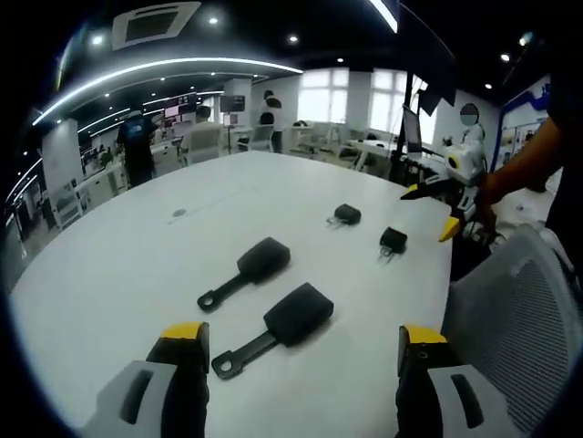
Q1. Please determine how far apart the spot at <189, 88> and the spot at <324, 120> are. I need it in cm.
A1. Around 444.0 centimeters

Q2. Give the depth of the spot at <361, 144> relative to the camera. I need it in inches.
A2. Around 75.4 inches

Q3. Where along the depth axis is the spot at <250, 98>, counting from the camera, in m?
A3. Around 4.878 meters

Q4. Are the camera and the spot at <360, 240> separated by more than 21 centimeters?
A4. Yes

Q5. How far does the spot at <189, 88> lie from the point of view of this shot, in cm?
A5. Around 399.7 centimeters

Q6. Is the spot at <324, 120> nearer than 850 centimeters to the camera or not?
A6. Yes

